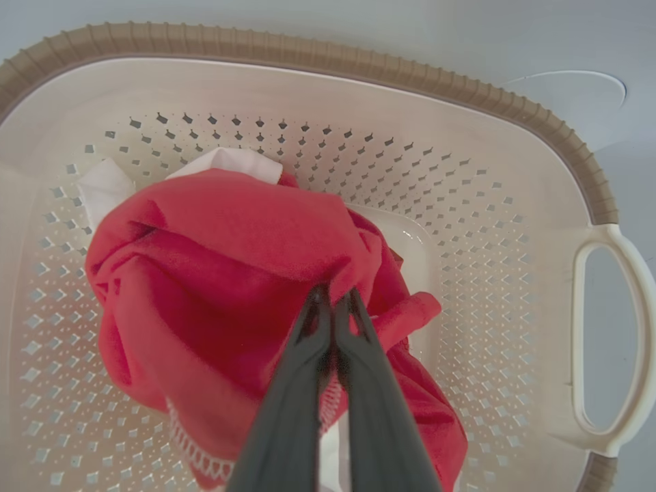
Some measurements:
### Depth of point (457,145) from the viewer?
6.6 in

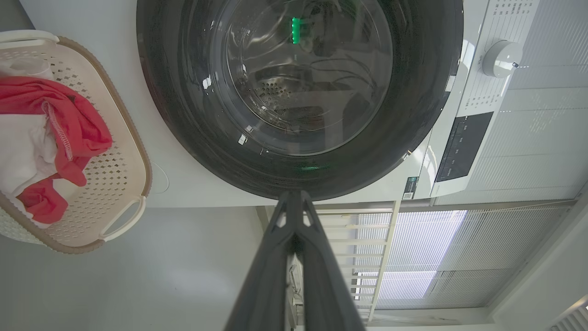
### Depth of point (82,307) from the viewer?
16.6 in

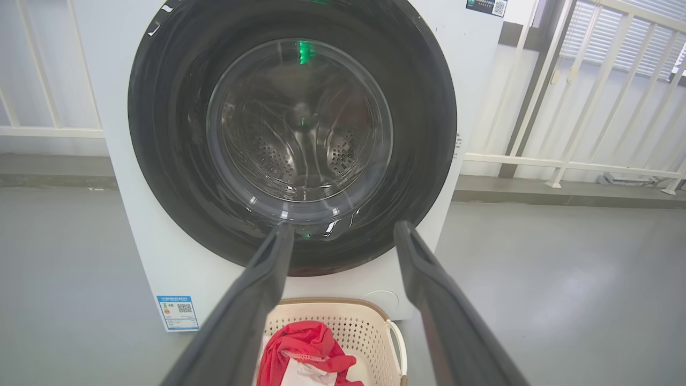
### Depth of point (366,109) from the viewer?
16.6 in

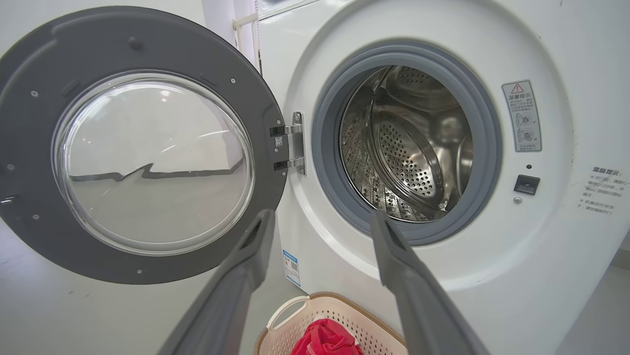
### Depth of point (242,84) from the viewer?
16.6 in

